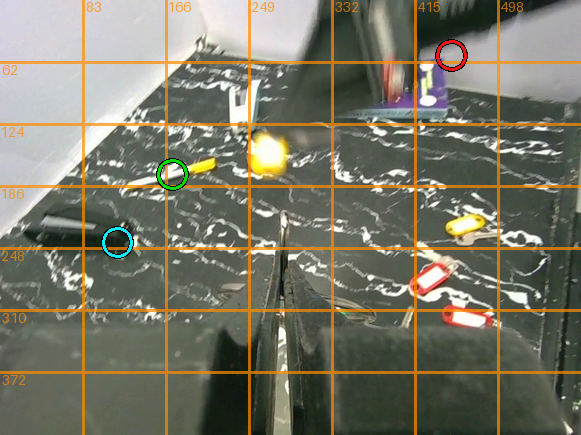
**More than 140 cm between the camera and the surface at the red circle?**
Nope.

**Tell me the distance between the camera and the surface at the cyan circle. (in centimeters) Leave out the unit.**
47.7

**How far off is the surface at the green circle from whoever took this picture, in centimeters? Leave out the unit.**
55.4

